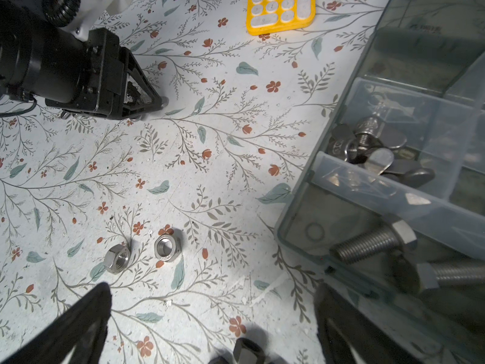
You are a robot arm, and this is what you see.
Q1. Is it wrong to say that the yellow calculator sits left of the silver nut at x=117, y=258 from the camera's point of view?
A1. Yes.

Q2. Which is nearer the left edge of the frame, the silver nut at x=117, y=258 or the yellow calculator?
A2. The silver nut.

